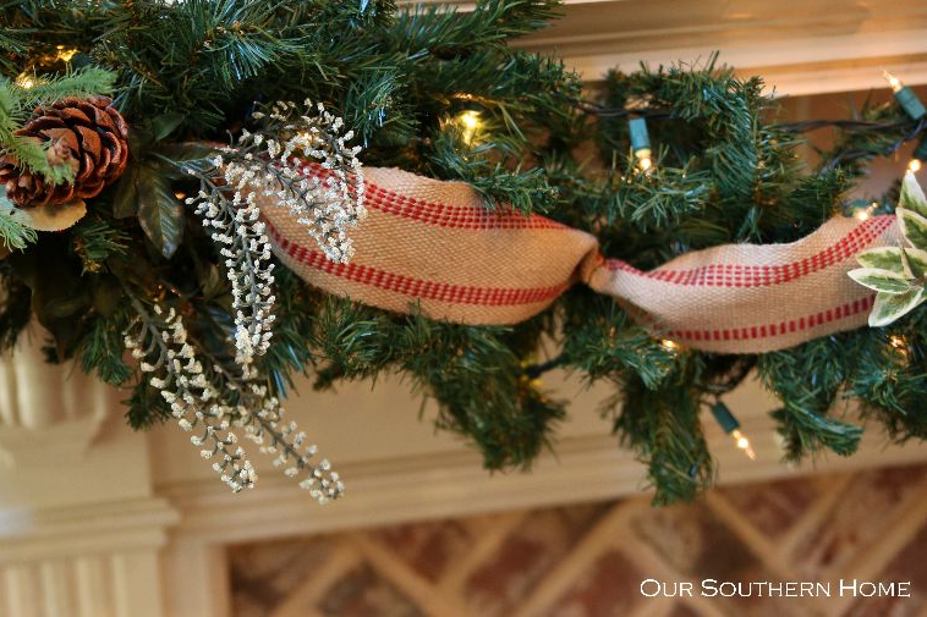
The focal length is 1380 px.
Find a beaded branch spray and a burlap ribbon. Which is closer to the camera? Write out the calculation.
Beaded branch spray: at (243, 247), depth ≈ 79.8 cm
Burlap ribbon: at (554, 255), depth ≈ 91.3 cm
Compare the depths: 79.8 < 91.3
Closer: beaded branch spray
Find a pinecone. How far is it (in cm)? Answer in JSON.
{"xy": [72, 146], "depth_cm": 76.5}
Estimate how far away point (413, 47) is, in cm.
88.5
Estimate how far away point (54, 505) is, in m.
1.133
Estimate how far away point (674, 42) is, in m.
0.984
